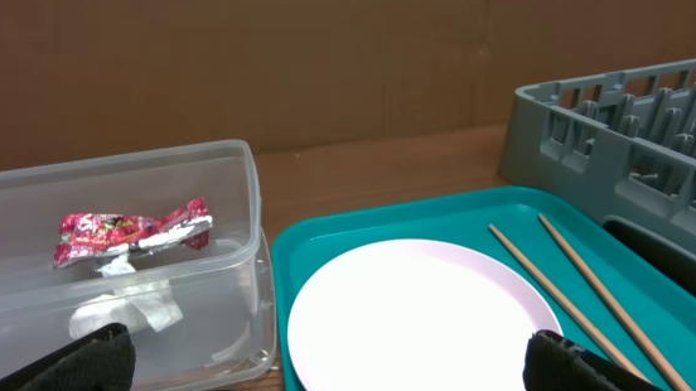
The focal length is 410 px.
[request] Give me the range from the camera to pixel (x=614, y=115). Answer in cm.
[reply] 53.6 centimeters.
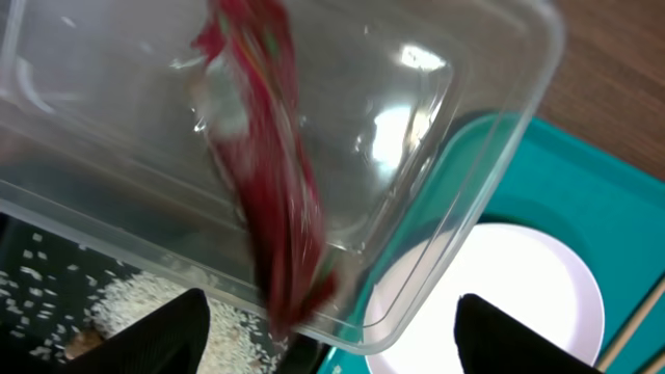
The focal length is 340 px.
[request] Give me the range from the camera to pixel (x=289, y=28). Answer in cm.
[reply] 23.5 centimeters.
